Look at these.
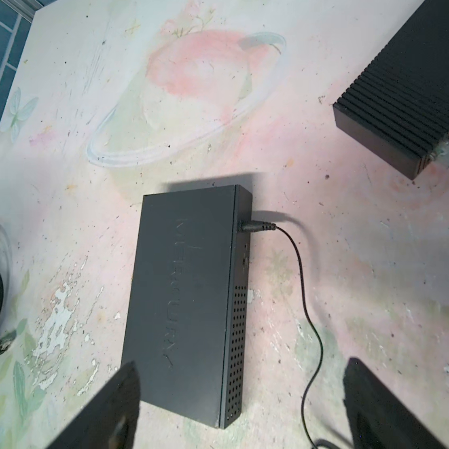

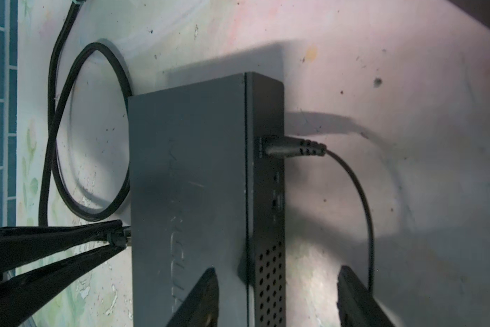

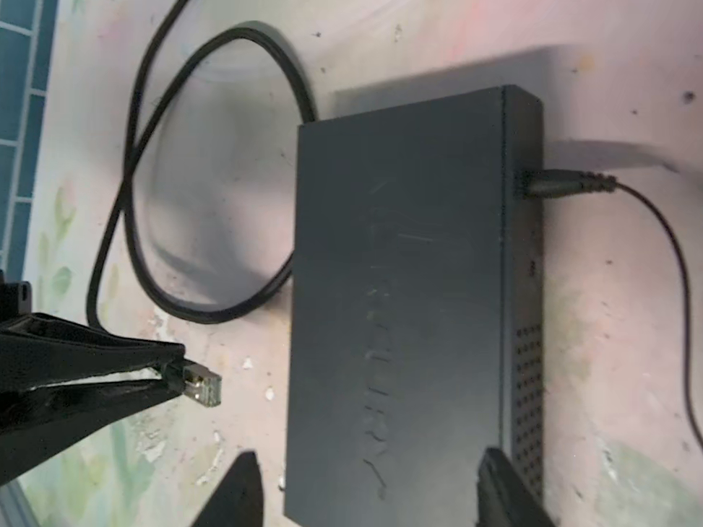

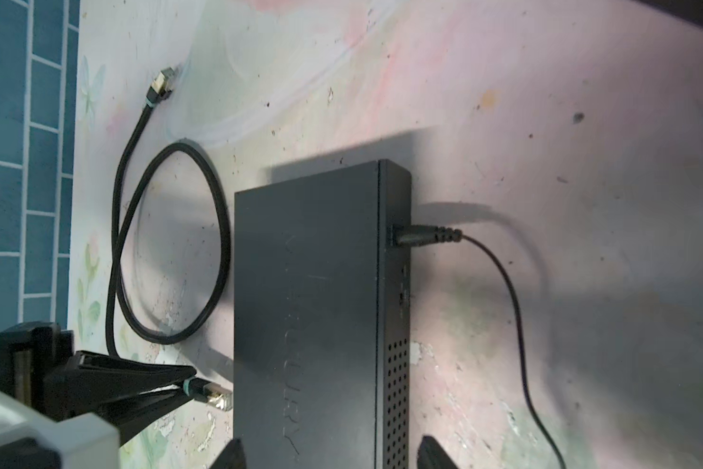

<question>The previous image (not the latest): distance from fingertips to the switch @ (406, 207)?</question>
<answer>approx. 97 mm</answer>
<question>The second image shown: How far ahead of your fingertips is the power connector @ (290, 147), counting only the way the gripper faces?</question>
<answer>approx. 24 mm</answer>
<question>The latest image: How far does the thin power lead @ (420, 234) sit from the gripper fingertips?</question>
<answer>approx. 84 mm</answer>
